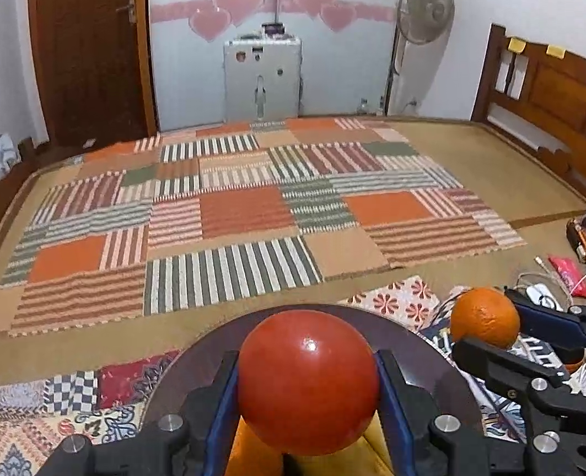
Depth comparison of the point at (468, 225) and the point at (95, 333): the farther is the point at (468, 225).
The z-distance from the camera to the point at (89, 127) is 2149 mm.
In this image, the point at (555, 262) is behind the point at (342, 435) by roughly 506 mm.
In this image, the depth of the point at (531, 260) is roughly 612 mm.
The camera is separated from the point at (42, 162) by 1963 mm.
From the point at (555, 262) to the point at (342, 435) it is 767 mm.
